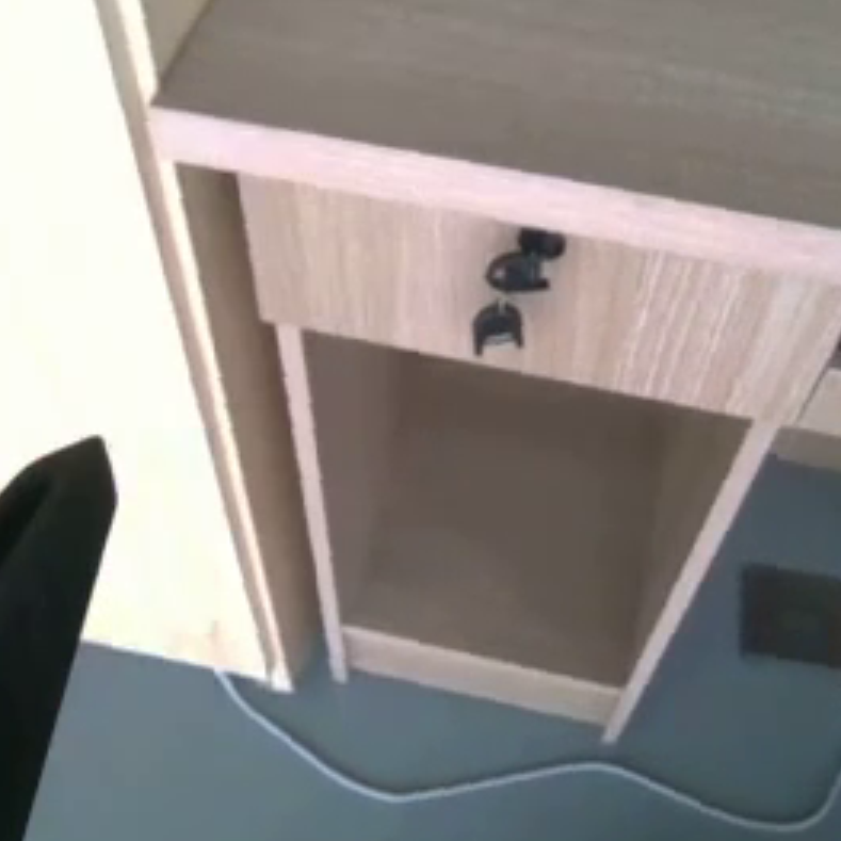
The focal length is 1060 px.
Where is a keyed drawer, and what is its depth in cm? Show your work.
Position in the image: (663, 327)
Opposite edges: (255, 250), (824, 357)
Span in the image = sqrt((824 - 255)**2 + (357 - 250)**2) = 579 px
Real span ~ 28.3 cm
Distance = focal length * real span / span in the image = 1060 * 28.3 / 579 = 51.8 cm
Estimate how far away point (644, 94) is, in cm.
46.3
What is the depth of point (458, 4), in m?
0.492
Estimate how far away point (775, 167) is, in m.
0.441
